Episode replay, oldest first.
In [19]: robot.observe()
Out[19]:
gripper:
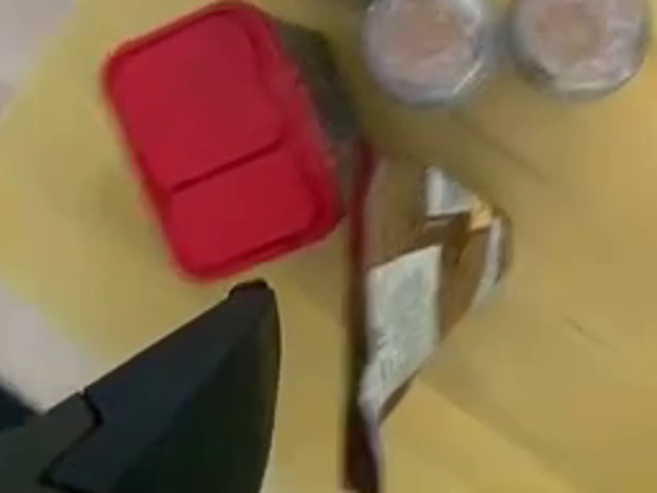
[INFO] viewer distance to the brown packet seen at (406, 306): 21.1 cm
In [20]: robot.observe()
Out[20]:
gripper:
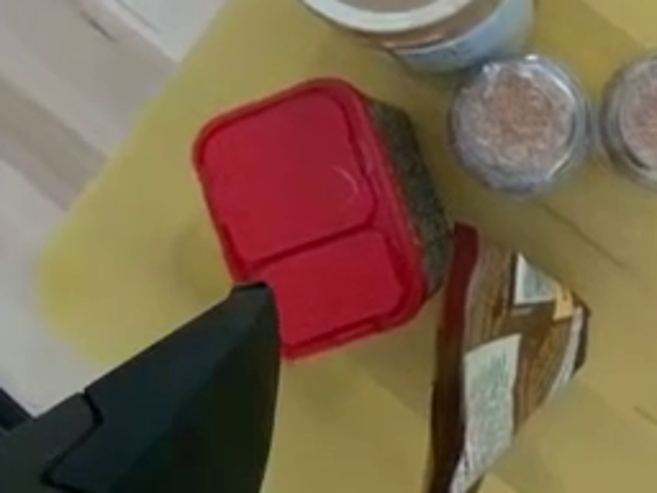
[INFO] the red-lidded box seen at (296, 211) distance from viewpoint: 21.1 cm
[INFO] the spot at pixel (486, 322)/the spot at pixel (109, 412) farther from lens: the spot at pixel (486, 322)
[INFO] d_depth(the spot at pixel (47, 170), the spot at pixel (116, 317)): 6.9 cm
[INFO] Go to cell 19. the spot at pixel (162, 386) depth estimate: 7.9 cm
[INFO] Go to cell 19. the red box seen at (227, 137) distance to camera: 21.3 cm
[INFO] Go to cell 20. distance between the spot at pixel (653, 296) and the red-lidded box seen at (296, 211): 13.0 cm
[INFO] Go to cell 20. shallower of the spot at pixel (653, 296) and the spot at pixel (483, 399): the spot at pixel (483, 399)
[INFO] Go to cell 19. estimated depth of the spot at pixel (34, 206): 25.8 cm
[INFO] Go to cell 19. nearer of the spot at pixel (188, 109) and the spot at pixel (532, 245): the spot at pixel (188, 109)
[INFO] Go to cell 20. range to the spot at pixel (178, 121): 25.4 cm
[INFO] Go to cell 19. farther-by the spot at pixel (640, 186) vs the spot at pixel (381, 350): 8.4 cm
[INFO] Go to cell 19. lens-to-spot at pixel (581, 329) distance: 28.3 cm
